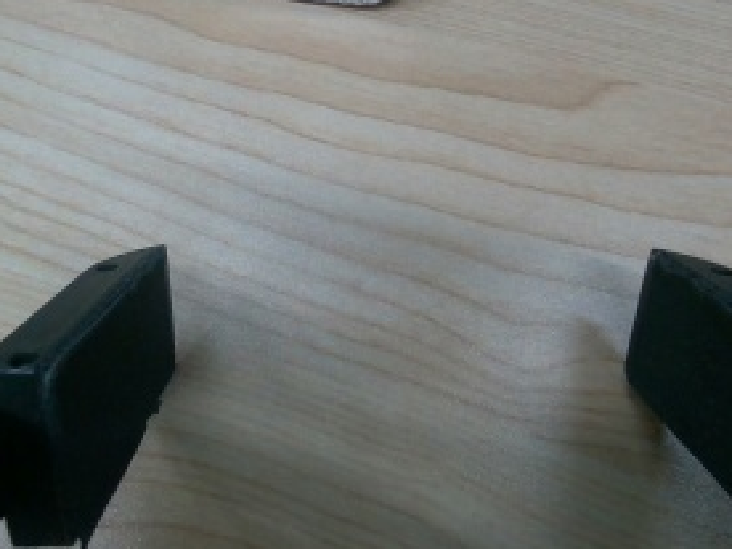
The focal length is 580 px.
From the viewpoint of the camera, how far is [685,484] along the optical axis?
94 mm

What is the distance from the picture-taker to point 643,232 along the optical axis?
11.3 centimetres

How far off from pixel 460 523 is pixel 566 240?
0.056m

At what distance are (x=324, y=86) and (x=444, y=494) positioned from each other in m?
0.087

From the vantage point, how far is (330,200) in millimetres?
115

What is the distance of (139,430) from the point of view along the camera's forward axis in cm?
7.8

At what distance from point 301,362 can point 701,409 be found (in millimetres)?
60

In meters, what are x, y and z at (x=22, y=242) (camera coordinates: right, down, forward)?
(-0.067, -0.006, 0.109)

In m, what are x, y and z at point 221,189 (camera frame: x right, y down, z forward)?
(-0.029, -0.017, 0.116)

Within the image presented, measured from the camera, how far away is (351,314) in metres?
0.105

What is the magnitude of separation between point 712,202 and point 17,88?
151mm

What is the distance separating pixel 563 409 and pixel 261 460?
51 mm

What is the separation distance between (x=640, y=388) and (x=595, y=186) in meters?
0.042

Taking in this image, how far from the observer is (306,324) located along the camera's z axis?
104 mm

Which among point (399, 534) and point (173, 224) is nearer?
point (399, 534)

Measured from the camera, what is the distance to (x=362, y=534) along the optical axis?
0.089 m

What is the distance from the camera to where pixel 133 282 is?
0.075 meters

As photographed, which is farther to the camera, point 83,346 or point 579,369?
point 579,369

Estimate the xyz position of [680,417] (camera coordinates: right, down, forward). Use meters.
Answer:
(0.043, 0.020, 0.081)

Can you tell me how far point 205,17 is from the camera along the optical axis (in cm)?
13.7

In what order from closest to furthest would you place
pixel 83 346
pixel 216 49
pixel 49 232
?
1. pixel 83 346
2. pixel 49 232
3. pixel 216 49

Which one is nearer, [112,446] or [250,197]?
[112,446]

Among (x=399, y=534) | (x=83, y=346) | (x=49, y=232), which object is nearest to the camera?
(x=83, y=346)
